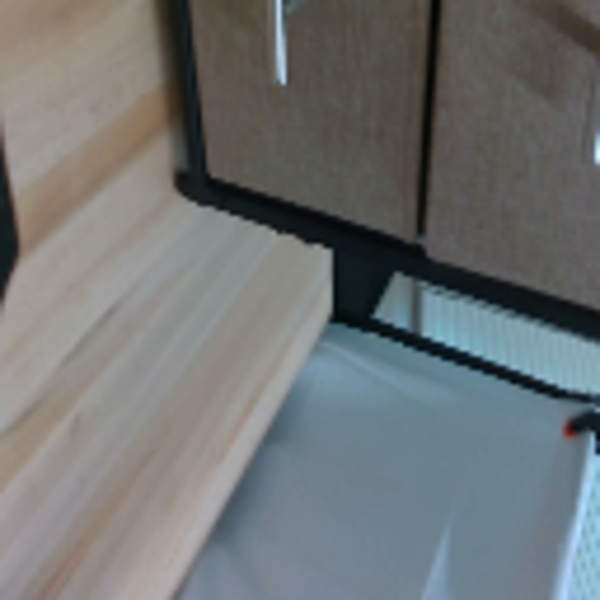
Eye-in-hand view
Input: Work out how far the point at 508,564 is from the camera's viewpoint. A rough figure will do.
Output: 26 inches.
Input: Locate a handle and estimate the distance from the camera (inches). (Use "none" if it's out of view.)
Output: 278,35, 15 inches
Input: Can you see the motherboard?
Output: No.
